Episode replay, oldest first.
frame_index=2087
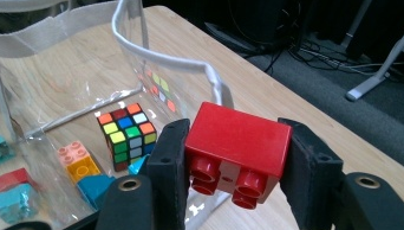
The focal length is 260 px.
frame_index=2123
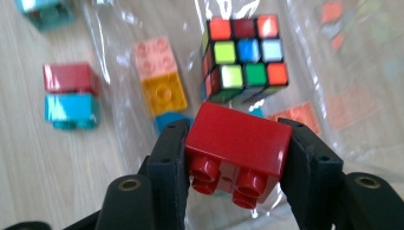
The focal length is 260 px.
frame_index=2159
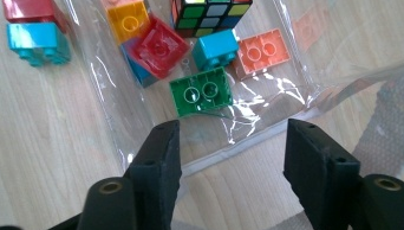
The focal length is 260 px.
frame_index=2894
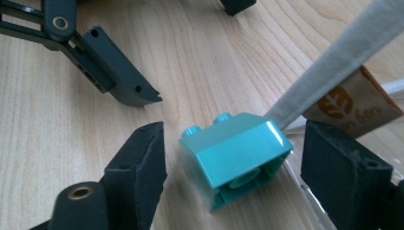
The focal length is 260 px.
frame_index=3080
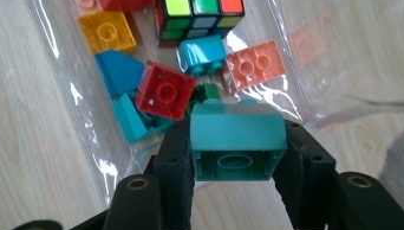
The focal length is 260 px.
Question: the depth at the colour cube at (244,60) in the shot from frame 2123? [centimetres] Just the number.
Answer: 18.8

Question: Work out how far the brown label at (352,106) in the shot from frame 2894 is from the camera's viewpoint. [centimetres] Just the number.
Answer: 7.7

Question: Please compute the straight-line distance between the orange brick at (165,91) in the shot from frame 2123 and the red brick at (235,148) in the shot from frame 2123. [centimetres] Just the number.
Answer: 15.0

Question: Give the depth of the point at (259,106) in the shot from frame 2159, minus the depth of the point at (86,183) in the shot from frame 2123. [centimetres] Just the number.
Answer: 3.4

